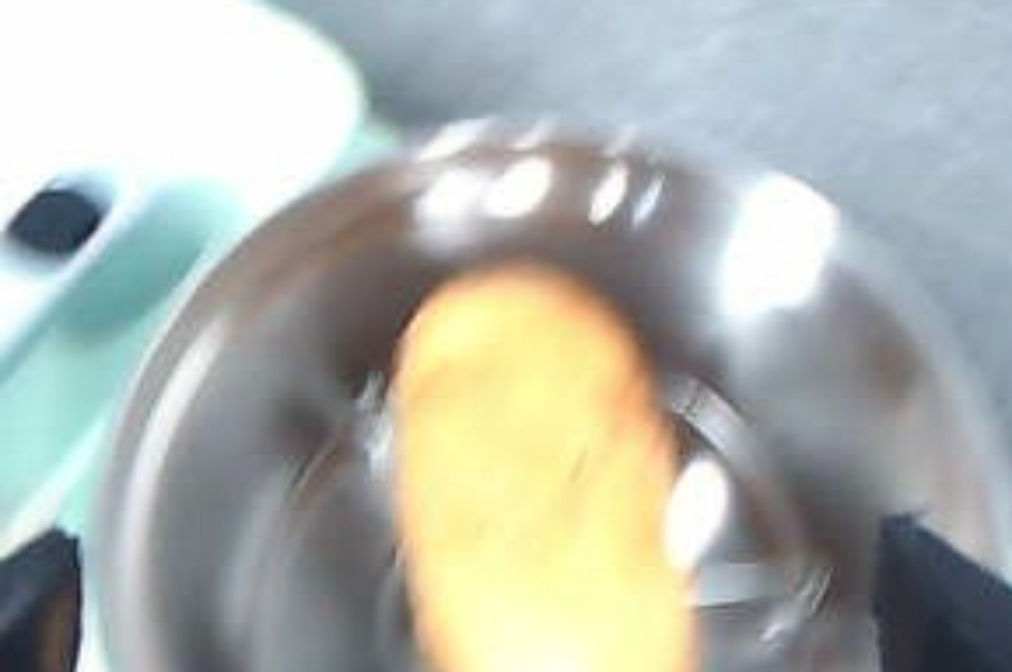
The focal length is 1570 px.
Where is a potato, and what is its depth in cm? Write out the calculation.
Pixel: (530, 432)
Edges: (403, 547), (664, 516)
Size in the image = √((664 − 403)² + (547 − 516)²) = 263 px
Real size ≈ 4.5 cm
Distance = focal length × real size ÷ size in the image = 1570 × 4.5 ÷ 263 = 26.9 cm
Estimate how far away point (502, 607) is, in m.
0.263
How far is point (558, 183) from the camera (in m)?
0.300
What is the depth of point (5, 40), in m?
0.368
